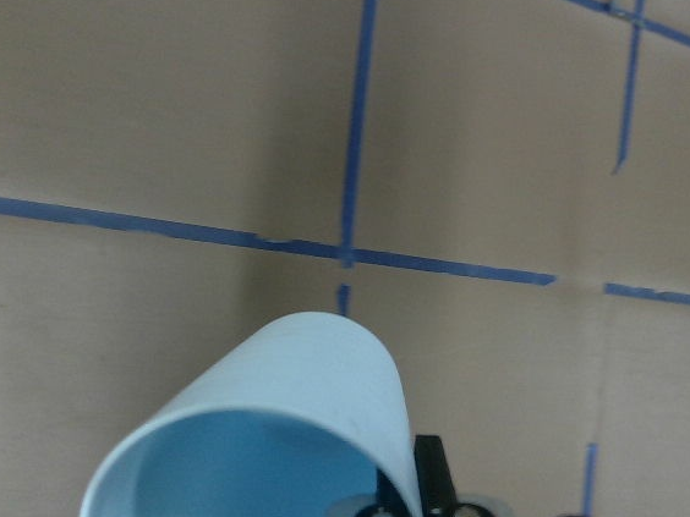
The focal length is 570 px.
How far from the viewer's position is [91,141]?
0.354 m

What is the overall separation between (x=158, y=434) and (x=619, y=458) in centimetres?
46.4

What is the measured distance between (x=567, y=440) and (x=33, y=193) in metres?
0.446

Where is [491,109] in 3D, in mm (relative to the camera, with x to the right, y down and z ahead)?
(115, -117, 442)

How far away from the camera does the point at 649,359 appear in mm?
505

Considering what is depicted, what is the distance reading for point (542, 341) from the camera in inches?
18.38

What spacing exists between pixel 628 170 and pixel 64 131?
441 mm

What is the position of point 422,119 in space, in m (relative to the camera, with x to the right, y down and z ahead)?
(0.058, -0.105, 0.424)

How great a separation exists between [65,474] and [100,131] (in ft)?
0.705

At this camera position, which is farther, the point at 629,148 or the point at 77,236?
the point at 629,148

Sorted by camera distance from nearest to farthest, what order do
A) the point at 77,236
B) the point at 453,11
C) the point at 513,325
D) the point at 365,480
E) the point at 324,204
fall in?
1. the point at 365,480
2. the point at 77,236
3. the point at 324,204
4. the point at 453,11
5. the point at 513,325

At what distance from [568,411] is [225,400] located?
42.5 centimetres

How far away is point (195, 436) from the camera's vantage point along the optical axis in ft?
0.607

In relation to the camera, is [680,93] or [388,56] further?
[680,93]

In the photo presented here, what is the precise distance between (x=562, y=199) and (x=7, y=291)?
40.7 centimetres

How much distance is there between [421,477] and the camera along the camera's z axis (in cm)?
13.5

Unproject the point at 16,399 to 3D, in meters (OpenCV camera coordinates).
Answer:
(-0.198, 0.085, 0.347)

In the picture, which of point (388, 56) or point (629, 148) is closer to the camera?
point (388, 56)

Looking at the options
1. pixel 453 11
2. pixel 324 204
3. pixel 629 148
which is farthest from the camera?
pixel 629 148

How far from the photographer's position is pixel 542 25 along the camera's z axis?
45.4 centimetres

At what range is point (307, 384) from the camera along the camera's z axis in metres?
0.138

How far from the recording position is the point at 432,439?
0.497 ft

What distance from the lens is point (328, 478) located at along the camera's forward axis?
19.1 cm
